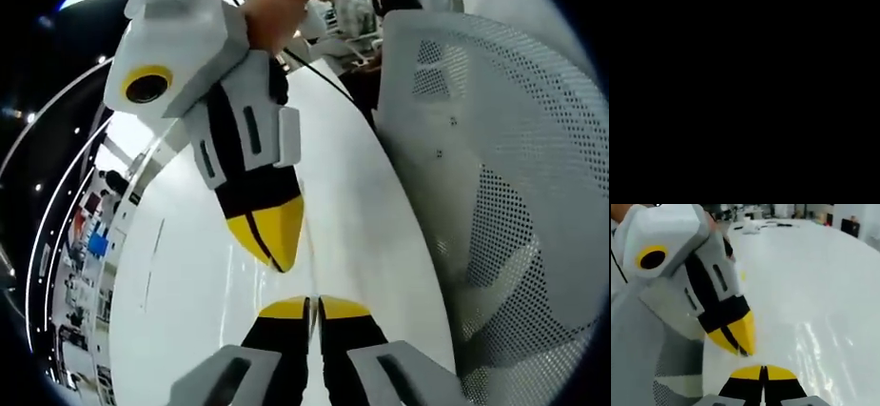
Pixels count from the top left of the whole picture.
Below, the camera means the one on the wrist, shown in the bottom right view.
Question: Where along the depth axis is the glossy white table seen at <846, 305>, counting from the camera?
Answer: 22.6 centimeters

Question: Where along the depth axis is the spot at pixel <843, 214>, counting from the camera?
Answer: 151.1 centimeters

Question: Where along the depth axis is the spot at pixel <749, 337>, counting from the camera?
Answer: 13.7 centimeters

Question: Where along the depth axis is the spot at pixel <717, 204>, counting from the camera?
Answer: 350.0 centimeters

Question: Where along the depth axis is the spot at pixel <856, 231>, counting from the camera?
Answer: 130.9 centimeters

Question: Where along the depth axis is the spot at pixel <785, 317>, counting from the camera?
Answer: 23.5 centimeters

